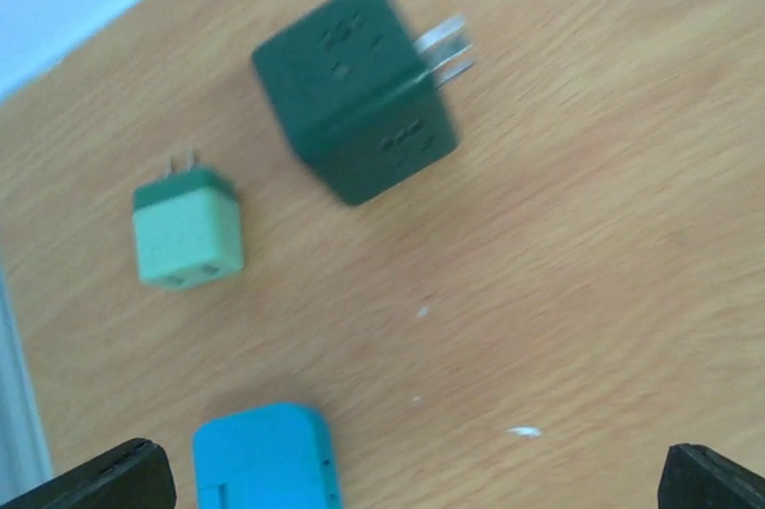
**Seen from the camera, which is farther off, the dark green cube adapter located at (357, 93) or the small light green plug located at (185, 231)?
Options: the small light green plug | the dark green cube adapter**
the small light green plug

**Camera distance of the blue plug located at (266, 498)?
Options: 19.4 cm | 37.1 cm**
19.4 cm

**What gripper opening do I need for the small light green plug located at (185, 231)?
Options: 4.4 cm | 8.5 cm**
4.4 cm

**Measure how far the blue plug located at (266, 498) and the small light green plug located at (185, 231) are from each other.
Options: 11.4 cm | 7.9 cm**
11.4 cm

